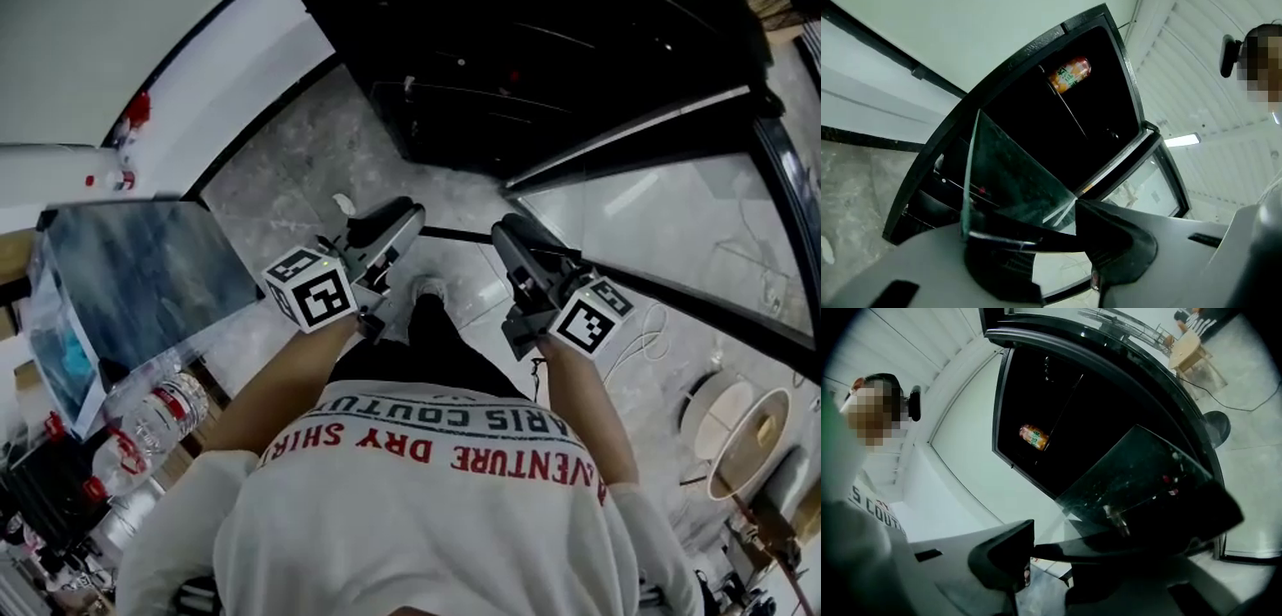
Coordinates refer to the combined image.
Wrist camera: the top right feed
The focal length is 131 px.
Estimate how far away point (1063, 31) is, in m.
0.179
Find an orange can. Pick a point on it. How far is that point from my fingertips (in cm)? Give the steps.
Where the fingertips would meet: at (1065, 199), depth ≈ 11.0 cm
Orange can: at (1071, 73), depth ≈ 28.1 cm
Ahead = object depth − fingertip depth = 28.1 − 11.0 = 17.1 cm
Right of the fingertips ≈ 2.7 cm
Down from the fingertips ≈ -20.2 cm
Straight-line distance = √(ahead² + right² + down²) = √(17.1² + 2.7² + (-20.2)²) = 26.6 cm
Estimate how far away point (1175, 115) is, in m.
2.036
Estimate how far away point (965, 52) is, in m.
0.608
